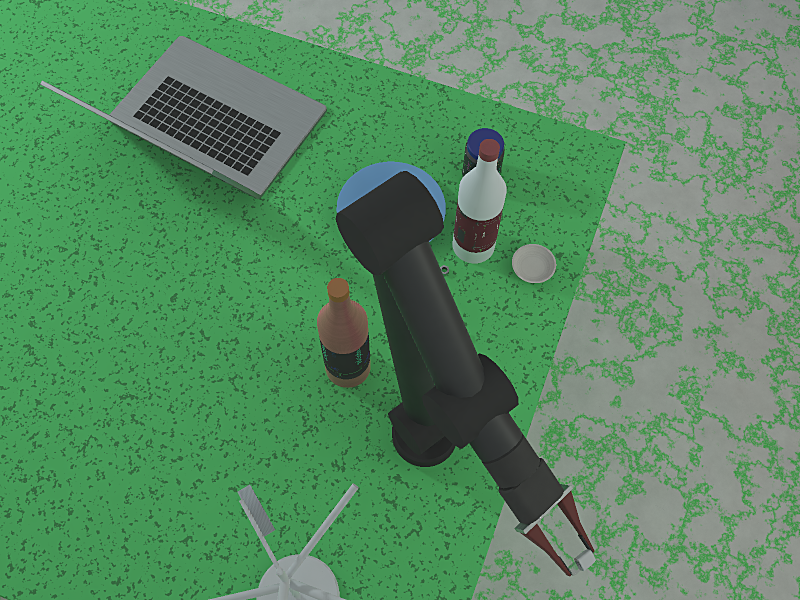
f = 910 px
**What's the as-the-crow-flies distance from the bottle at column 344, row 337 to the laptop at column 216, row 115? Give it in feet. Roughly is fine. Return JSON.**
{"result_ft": 2}

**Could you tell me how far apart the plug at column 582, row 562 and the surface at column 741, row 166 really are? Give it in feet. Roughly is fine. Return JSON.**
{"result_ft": 6}

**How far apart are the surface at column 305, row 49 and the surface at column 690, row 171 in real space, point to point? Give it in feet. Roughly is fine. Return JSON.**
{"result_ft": 4}

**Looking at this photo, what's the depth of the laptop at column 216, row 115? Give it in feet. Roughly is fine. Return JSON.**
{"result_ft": 6}

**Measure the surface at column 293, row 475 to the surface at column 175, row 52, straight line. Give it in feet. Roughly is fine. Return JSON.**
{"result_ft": 3}

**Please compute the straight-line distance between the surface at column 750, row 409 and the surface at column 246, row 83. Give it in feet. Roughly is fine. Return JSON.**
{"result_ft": 5}

